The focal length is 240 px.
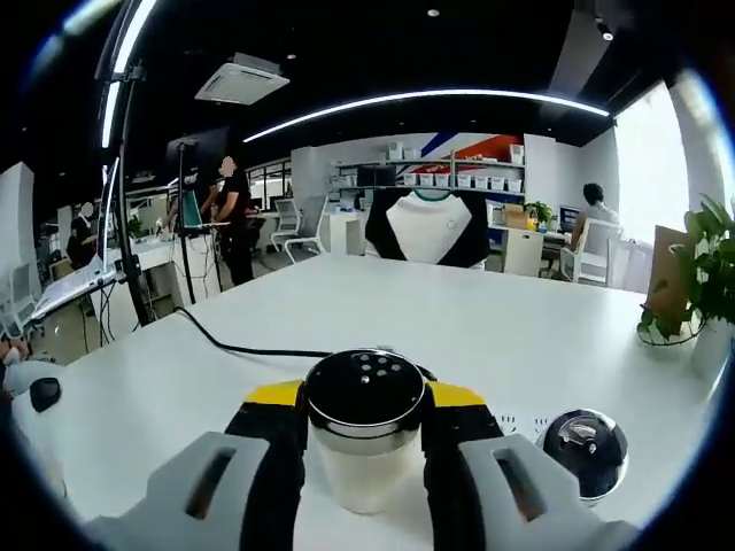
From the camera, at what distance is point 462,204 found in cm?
81.1

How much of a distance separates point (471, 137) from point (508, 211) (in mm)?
2839

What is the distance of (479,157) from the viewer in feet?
12.700

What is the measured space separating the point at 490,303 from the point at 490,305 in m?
0.011

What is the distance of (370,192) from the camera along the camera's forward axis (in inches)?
140.20

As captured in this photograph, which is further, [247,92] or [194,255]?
[247,92]

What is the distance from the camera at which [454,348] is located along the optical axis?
326 mm

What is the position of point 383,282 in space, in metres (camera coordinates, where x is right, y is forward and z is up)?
(0.046, 0.605, -0.021)

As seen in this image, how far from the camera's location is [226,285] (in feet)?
6.931

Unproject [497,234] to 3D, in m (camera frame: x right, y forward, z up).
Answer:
(2.389, 3.835, 0.715)

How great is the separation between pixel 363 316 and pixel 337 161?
18.376 feet

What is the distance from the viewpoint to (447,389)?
0.307 feet

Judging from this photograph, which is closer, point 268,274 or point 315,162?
point 268,274

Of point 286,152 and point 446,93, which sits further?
point 286,152

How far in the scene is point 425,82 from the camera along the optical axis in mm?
2633

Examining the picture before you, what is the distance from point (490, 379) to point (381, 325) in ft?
0.662

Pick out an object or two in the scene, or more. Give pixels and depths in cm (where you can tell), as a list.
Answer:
- white table (517, 333): 34.7 cm
- seasoning bottle (366, 441): 8.3 cm
- shiny-capped bottle (582, 452)

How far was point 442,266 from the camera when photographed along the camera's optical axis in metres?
0.747
